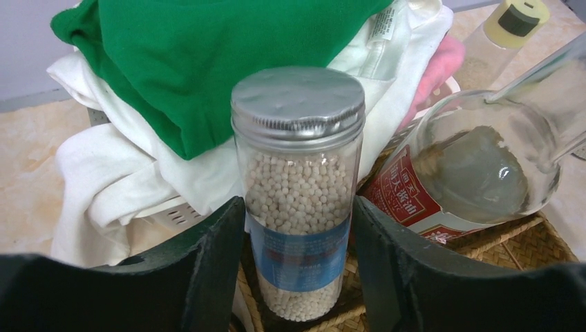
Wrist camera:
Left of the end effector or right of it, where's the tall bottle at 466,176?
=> Right.
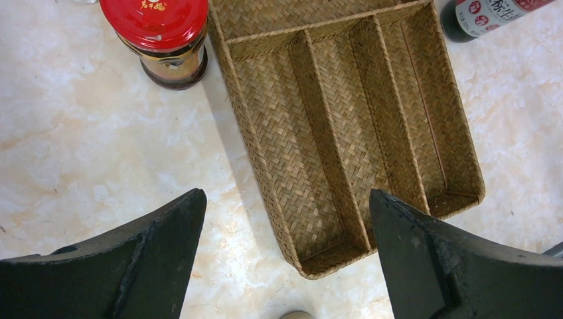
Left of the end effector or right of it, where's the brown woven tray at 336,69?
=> Right.
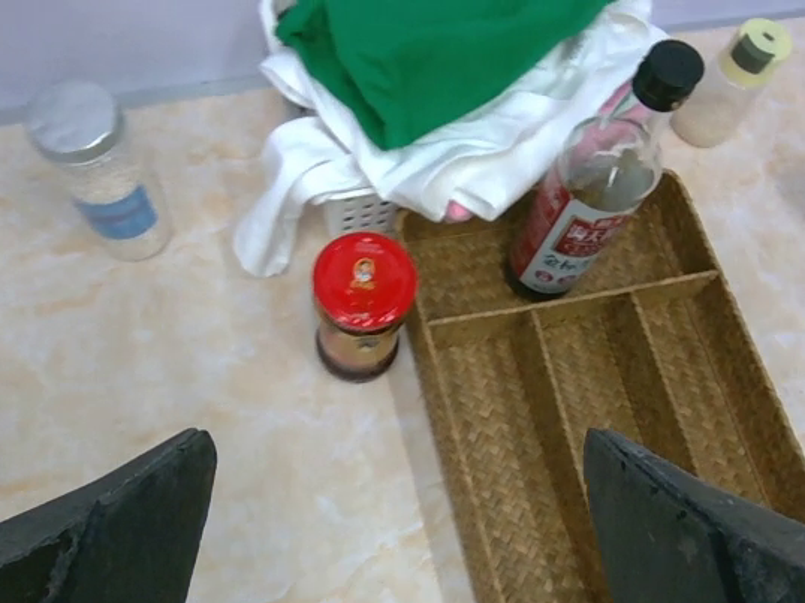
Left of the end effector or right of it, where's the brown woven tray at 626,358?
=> Right.
